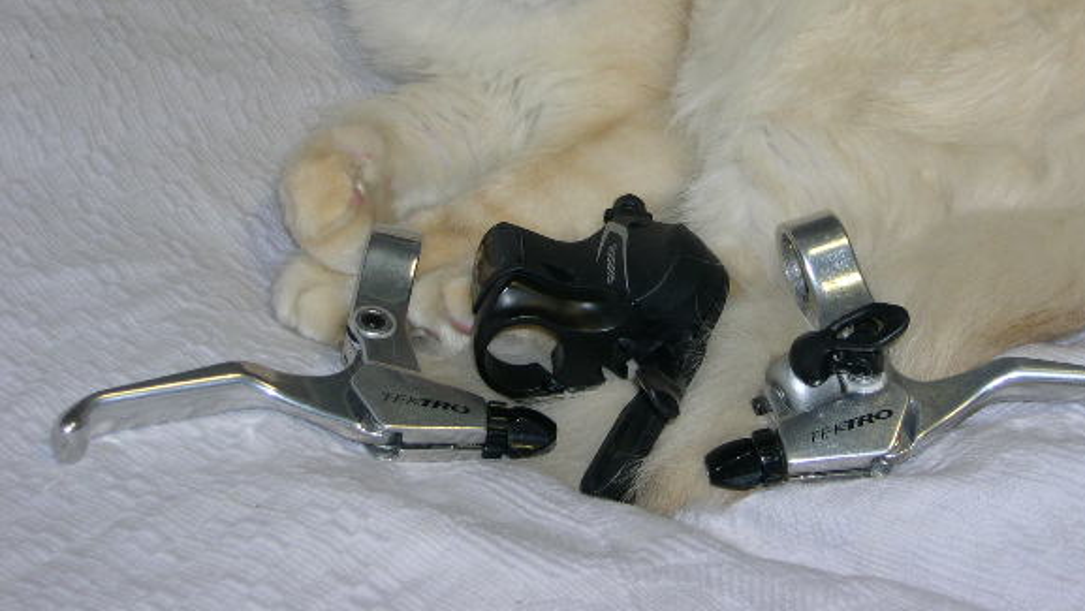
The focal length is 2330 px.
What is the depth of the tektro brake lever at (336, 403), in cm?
72.5
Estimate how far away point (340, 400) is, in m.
0.709
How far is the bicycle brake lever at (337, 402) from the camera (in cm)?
72.5
